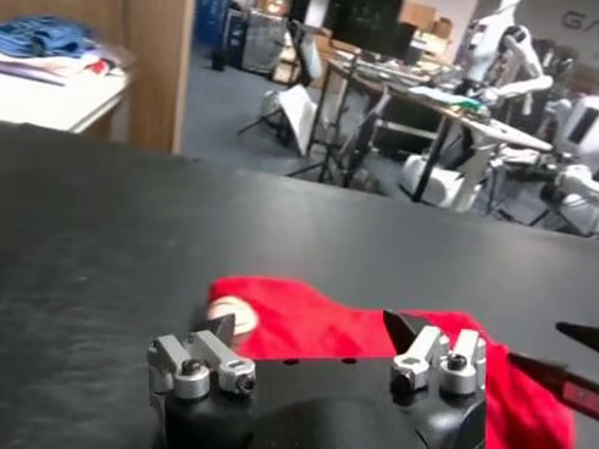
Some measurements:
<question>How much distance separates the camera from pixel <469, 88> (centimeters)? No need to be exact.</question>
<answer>~270 centimeters</answer>
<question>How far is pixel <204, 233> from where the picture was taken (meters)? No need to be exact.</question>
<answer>~0.42 meters</answer>
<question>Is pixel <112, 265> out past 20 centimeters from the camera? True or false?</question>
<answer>true</answer>
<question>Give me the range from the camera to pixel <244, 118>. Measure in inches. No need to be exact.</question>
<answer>~147 inches</answer>
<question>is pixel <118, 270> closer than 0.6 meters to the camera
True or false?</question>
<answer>true</answer>
